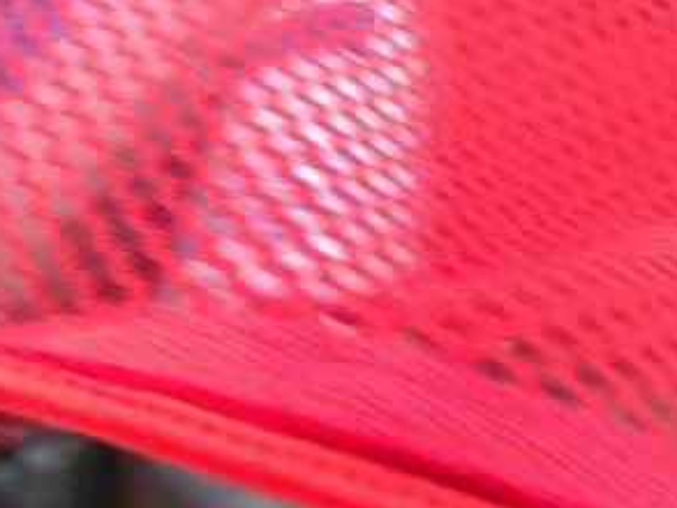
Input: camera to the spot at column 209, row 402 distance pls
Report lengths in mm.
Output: Relative to the camera, the spot at column 209, row 402 sits at a depth of 54 millimeters.
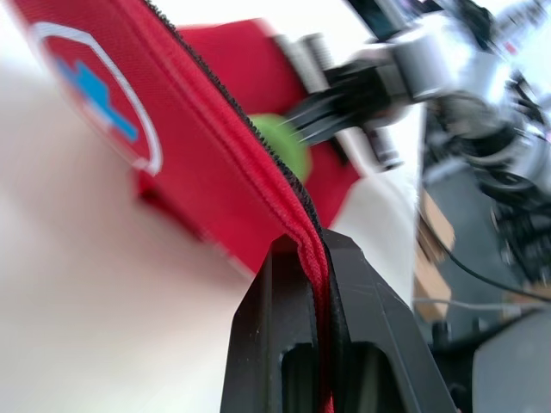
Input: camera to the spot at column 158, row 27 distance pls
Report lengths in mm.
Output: Relative to the camera, the spot at column 158, row 27 sits at a depth of 65 millimeters.
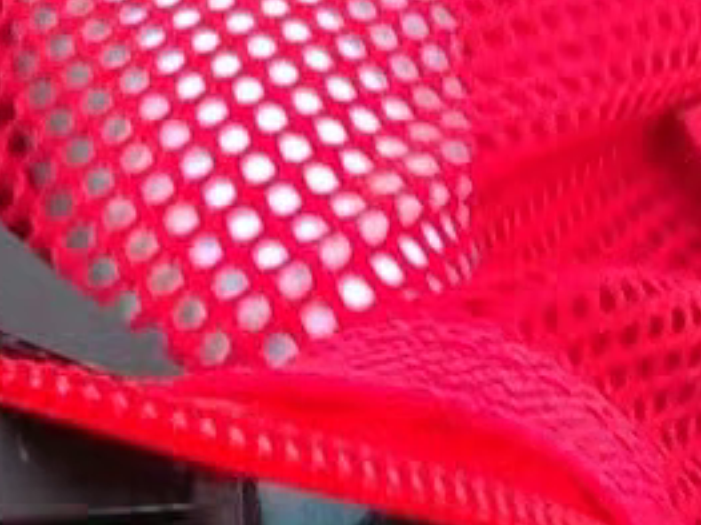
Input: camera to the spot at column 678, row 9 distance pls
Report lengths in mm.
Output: Relative to the camera, the spot at column 678, row 9 sits at a depth of 156 millimeters.
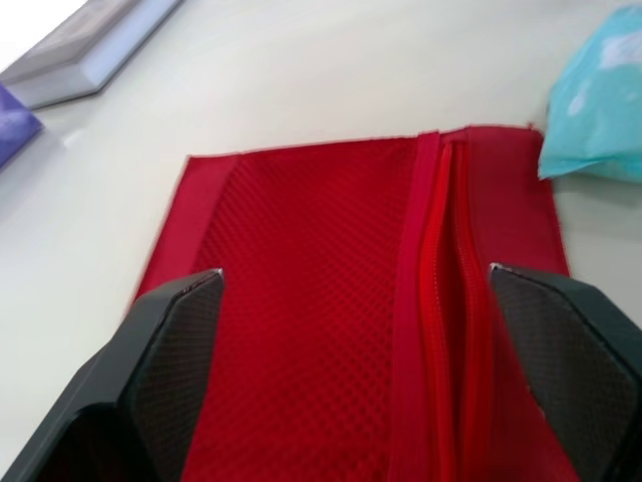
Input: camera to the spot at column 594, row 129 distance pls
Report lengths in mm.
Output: Relative to the camera, the spot at column 594, row 129 sits at a depth of 130 millimeters.
